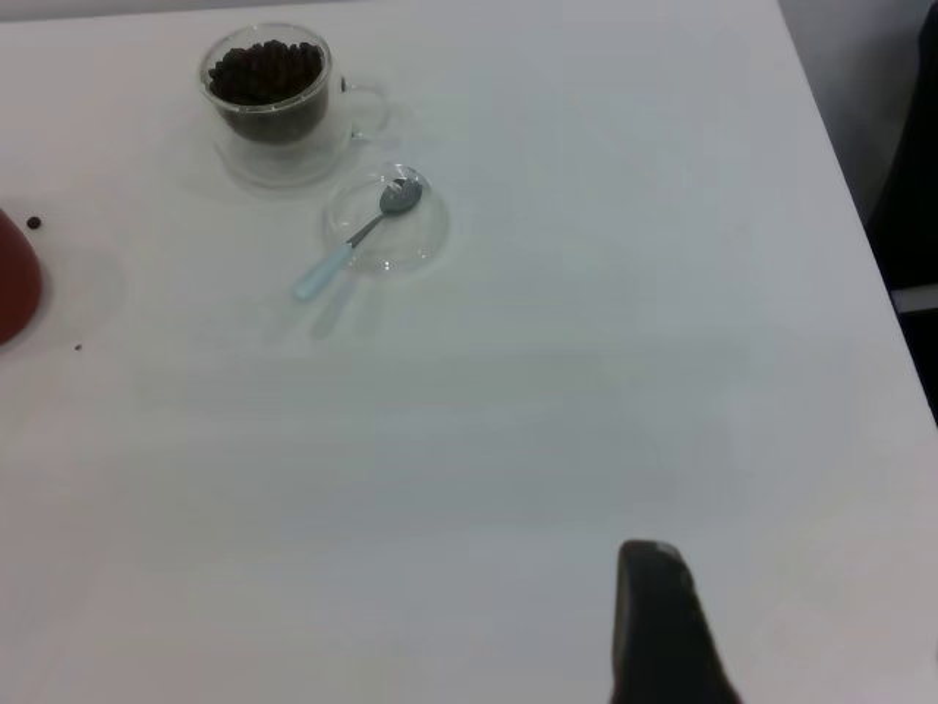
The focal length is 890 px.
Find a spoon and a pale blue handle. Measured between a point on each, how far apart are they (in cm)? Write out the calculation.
Spoon: at (402, 194), depth ~ 61.2 cm
Pale blue handle: at (320, 275), depth ~ 57.9 cm
Gap across the image ~ 7.8 cm
Depth gap = 61.2 - 57.9 = 3.3 cm
Distance = sqrt(gap across the image**2 + depth gap**2) = sqrt(7.8**2 + 3.3**2) = 8.5 cm
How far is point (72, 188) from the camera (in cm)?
62.6
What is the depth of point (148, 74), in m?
0.68
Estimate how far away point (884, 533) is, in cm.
47.6
